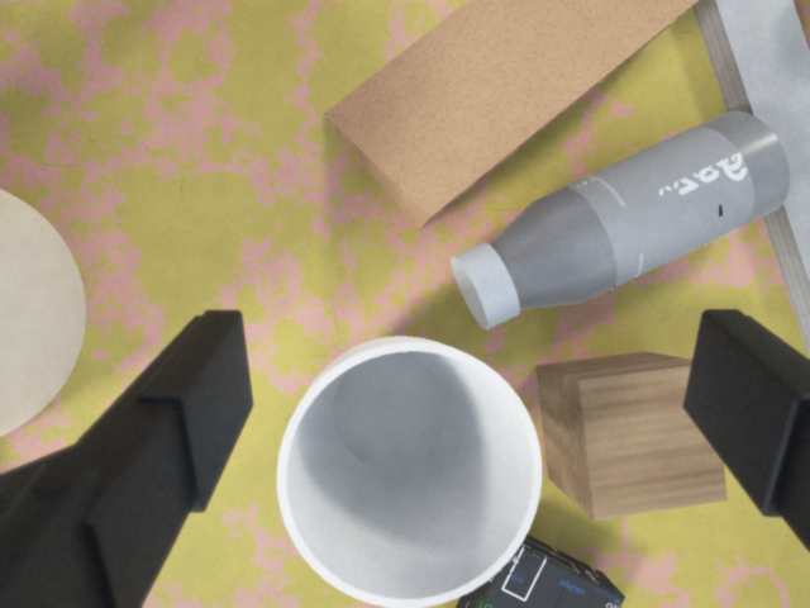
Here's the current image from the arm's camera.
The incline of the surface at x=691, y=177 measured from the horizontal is 14 deg.
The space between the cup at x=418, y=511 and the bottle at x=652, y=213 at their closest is 19mm.
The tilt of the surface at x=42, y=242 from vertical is 4 deg.
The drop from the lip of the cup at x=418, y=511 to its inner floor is 88mm.
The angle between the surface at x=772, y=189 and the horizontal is 32 deg.
